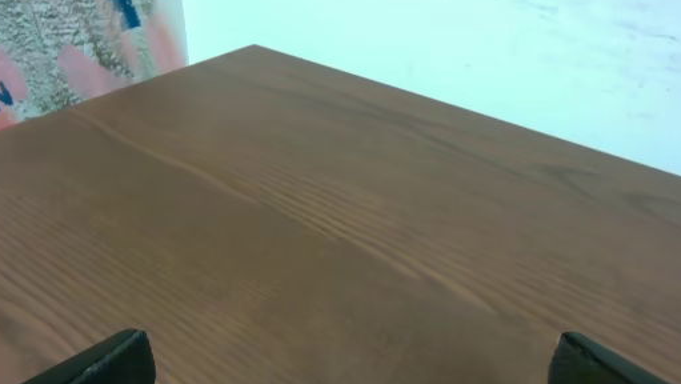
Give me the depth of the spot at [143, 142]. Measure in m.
about 0.465m
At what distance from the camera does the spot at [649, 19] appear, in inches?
about 19.7in
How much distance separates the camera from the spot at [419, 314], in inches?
about 12.2in
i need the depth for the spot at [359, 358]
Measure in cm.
about 27.7cm
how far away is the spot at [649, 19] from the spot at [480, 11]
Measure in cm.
about 19.9cm
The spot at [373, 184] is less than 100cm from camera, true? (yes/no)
yes
